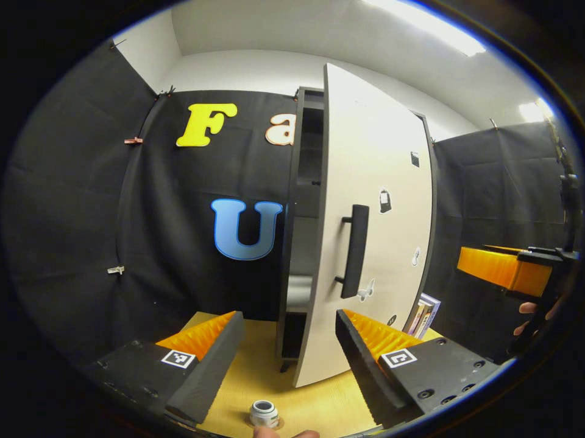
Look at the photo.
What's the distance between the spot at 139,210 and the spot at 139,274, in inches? Just about 14.4 in.
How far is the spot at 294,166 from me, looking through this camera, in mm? The depth is 419 mm.
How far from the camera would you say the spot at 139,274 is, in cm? I'd estimate 71.6 cm.
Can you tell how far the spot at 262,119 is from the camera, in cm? It's about 88.5 cm away.
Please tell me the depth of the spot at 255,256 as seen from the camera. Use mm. Looks like 842 mm.
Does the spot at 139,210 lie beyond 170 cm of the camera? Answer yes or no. no
